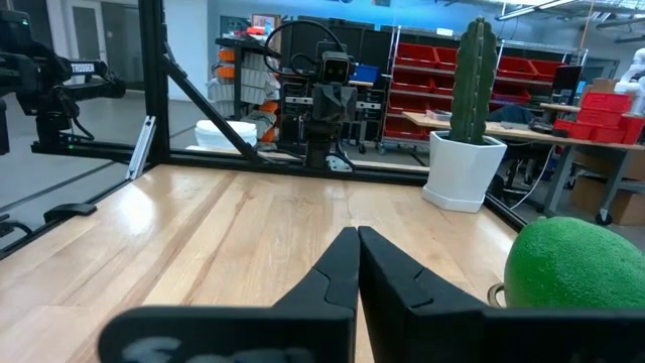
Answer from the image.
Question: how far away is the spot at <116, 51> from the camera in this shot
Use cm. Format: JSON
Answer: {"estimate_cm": 557.8}

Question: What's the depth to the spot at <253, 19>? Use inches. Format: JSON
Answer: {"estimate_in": 130.6}

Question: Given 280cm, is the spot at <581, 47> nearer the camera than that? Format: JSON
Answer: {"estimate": false}

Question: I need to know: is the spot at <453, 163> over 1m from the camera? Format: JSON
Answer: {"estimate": false}

